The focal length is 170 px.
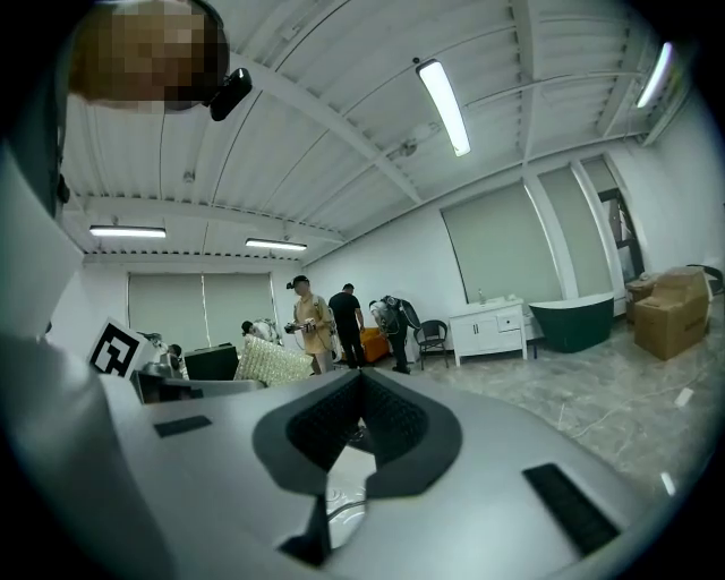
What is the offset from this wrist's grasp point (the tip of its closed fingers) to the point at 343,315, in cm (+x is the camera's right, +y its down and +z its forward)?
(-28.4, 42.4, 255.3)

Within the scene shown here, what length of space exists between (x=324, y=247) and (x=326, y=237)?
3.155 ft

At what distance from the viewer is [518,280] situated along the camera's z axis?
2.114 m

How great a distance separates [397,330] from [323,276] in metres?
2.850

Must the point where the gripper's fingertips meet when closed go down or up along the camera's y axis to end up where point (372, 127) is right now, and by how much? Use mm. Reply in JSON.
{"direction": "up", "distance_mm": 1728}

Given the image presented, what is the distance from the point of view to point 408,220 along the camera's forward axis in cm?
316.5

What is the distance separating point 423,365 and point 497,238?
2.373 m

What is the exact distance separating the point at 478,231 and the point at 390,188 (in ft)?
5.389

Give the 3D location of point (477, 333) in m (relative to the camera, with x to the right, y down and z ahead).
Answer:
(1.559, 0.654, 2.009)

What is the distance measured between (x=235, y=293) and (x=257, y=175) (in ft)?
10.550

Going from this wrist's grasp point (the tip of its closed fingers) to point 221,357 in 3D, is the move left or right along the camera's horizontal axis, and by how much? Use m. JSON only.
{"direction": "left", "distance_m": 0.939}

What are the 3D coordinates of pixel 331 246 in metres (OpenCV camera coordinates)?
(-0.776, -0.982, 4.193)

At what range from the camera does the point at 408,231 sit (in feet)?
10.427

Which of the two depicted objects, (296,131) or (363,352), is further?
(363,352)

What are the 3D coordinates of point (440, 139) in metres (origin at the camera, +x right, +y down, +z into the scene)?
(0.973, -1.820, 1.637)

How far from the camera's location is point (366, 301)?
375.8 cm

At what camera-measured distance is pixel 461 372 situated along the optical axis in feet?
6.442

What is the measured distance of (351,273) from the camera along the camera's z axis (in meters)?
3.990

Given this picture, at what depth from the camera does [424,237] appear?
3.004 m

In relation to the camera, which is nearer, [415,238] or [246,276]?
[415,238]

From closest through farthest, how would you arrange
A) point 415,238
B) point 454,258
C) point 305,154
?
point 305,154 < point 454,258 < point 415,238

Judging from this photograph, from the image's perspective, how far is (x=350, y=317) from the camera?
268.7cm

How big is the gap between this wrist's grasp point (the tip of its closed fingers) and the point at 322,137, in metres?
2.127

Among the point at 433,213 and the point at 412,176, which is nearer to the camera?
the point at 412,176

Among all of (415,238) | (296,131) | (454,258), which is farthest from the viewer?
(415,238)

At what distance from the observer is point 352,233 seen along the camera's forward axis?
3700 mm

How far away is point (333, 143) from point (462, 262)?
2.591 meters
